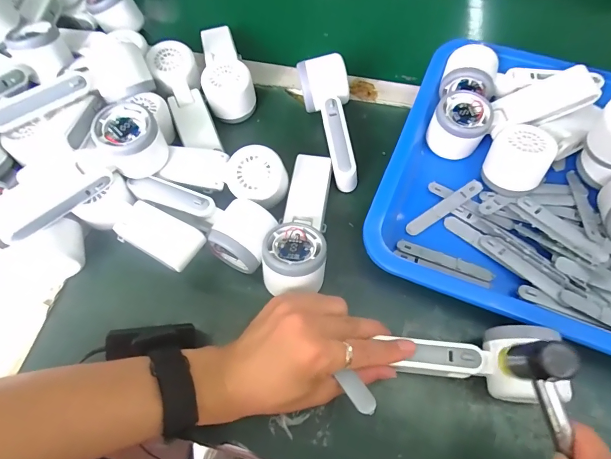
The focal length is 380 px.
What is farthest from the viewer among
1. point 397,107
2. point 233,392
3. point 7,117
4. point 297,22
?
point 297,22

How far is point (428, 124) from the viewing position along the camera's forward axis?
434 millimetres

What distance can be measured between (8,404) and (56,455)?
4.3 cm

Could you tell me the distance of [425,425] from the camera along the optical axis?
1.042 ft

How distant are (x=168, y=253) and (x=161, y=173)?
0.102 m

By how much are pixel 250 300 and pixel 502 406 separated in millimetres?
247

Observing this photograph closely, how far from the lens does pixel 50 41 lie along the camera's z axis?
45.0 cm

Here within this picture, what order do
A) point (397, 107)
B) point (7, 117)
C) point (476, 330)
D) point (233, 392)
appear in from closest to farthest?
1. point (233, 392)
2. point (476, 330)
3. point (7, 117)
4. point (397, 107)

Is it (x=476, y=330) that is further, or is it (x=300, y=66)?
(x=300, y=66)

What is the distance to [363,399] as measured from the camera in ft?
0.911

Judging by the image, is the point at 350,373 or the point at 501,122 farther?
the point at 501,122

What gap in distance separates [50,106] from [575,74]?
56.0cm

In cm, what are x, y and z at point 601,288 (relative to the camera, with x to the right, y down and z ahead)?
(27.6, 5.5, 35.2)

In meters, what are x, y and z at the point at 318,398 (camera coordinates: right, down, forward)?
(0.010, 0.129, 0.288)

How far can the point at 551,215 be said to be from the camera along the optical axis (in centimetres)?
38.5

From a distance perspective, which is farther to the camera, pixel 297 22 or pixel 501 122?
pixel 297 22

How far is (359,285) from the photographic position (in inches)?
14.82

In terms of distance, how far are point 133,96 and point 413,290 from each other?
37.0 cm

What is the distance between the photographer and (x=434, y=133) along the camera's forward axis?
1.425ft

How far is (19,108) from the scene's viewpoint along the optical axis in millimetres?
396

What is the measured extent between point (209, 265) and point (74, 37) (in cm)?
35.9

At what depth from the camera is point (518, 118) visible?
0.410 meters

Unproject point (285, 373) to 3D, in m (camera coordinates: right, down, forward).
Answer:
(-0.014, 0.103, 0.271)
